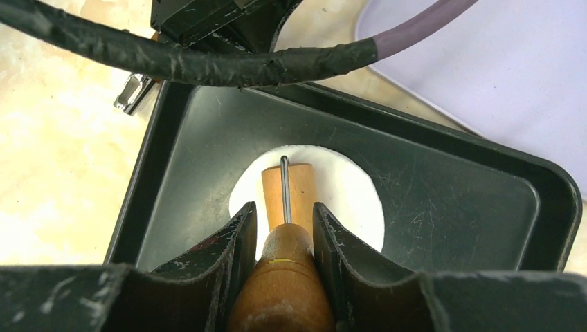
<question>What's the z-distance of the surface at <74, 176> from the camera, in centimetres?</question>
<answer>about 26.6cm</answer>
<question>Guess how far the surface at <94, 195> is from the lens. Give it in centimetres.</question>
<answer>about 26.6cm</answer>
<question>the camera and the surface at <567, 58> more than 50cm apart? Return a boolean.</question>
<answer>false</answer>
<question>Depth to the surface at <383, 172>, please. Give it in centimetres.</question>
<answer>about 25.6cm</answer>
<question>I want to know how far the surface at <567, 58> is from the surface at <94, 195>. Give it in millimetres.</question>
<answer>about 425mm</answer>
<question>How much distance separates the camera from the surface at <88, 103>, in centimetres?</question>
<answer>about 26.5cm</answer>
